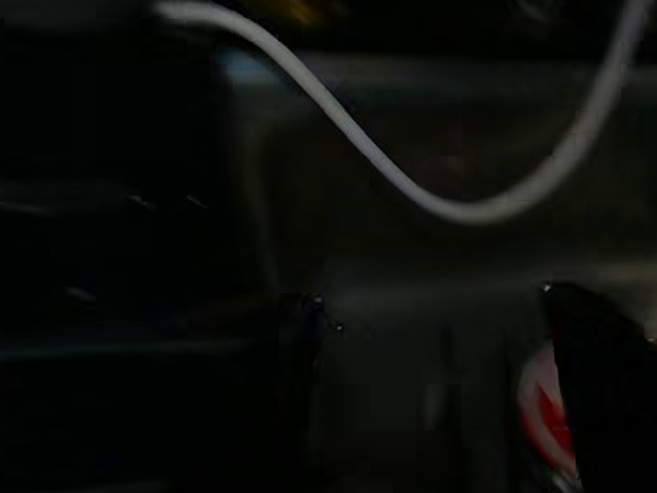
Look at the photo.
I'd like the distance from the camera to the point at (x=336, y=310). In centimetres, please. about 45.5 centimeters
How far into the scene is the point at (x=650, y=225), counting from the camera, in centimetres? about 49.7 centimeters
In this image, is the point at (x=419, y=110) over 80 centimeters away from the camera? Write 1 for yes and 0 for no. 0
